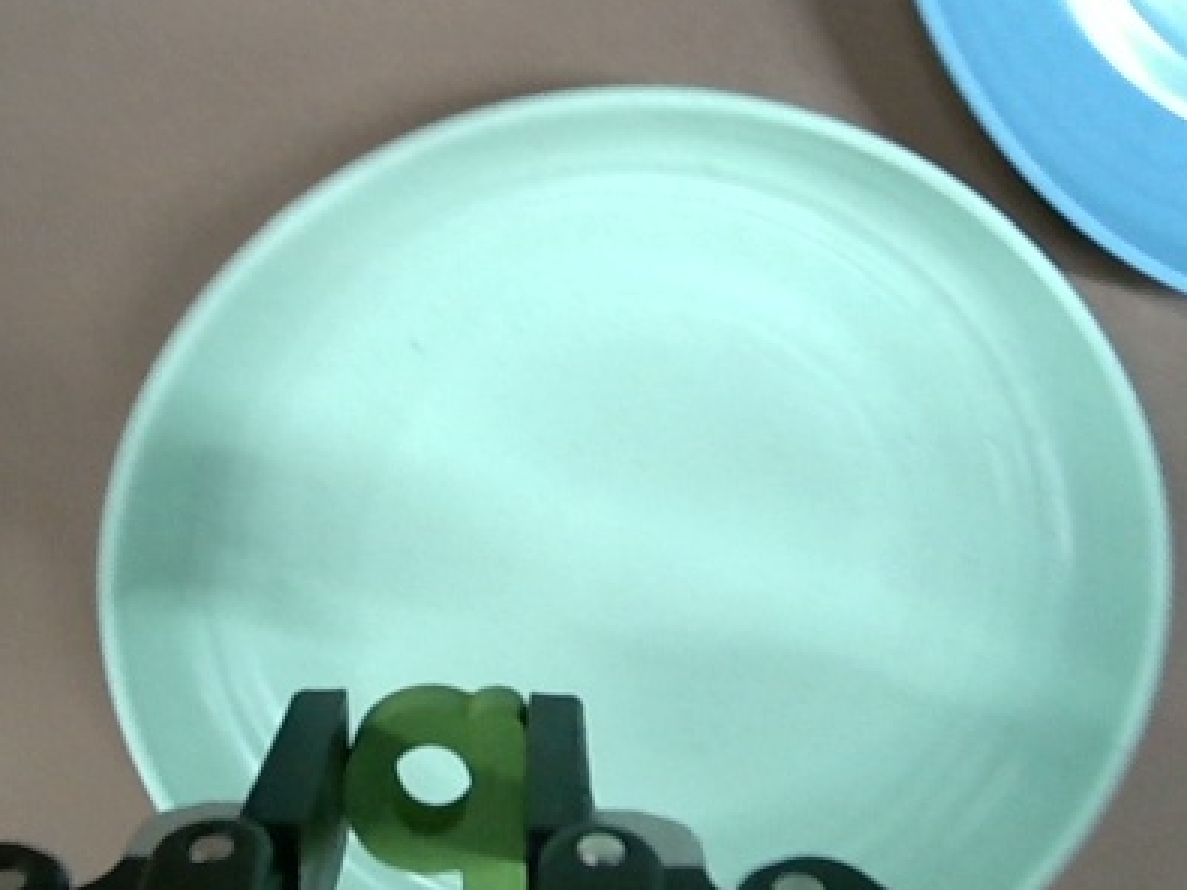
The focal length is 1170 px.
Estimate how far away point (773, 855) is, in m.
0.248
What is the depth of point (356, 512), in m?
0.233
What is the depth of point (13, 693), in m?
0.250
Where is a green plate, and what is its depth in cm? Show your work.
Pixel: (662, 404)
Edges: (143, 398), (1168, 572)
Size in pixels = √((1168 - 143)² + (572 - 398)²) = 1040 px
Actual size ≈ 18.9 cm
Distance = focal length · actual size / size in pixels = 1170 · 18.9 / 1040 = 21.3 cm
